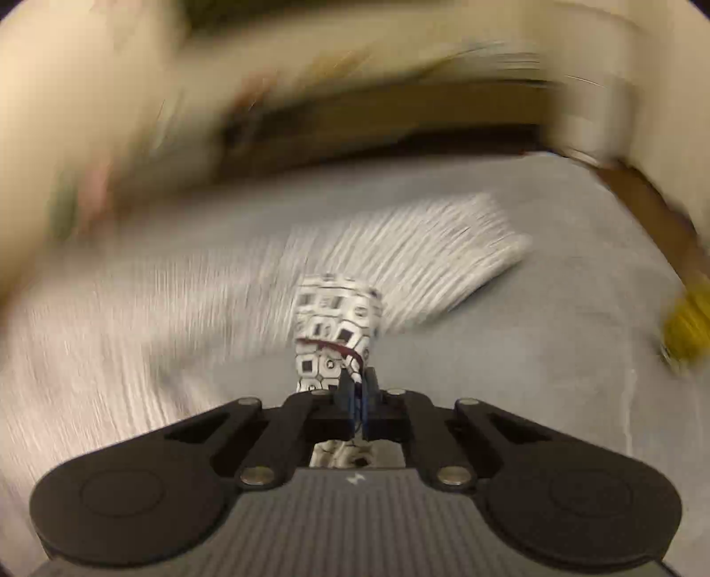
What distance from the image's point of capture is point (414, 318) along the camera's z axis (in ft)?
0.91

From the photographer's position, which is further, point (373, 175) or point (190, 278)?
point (373, 175)

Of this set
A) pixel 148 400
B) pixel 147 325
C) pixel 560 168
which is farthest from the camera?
pixel 560 168

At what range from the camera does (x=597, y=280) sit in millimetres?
281

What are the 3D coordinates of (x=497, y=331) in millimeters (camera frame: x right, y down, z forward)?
(120, 21, 261)

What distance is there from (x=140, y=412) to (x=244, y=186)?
36.8 cm

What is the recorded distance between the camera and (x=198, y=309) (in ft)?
1.03

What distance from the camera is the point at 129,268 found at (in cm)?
38.2

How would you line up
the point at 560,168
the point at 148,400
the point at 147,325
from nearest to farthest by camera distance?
the point at 148,400 < the point at 147,325 < the point at 560,168

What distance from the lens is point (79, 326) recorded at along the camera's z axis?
1.054ft

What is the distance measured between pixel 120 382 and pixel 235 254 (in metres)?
0.19

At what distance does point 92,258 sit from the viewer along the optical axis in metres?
0.42

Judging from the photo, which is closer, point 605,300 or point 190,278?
point 605,300

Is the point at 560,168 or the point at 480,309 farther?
the point at 560,168

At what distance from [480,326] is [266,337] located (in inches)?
7.31

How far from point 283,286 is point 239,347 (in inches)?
2.97

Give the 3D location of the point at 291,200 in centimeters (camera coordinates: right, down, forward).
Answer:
(-8.5, -14.2, 42.7)

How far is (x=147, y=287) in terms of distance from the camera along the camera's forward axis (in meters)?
0.35

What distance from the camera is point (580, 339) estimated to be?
0.24m

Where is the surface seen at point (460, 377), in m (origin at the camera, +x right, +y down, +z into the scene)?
(0.081, 0.054, 0.241)

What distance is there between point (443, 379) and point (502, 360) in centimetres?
5.2

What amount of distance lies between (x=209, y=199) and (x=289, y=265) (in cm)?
24.0

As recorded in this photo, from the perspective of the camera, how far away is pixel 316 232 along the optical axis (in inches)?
14.69
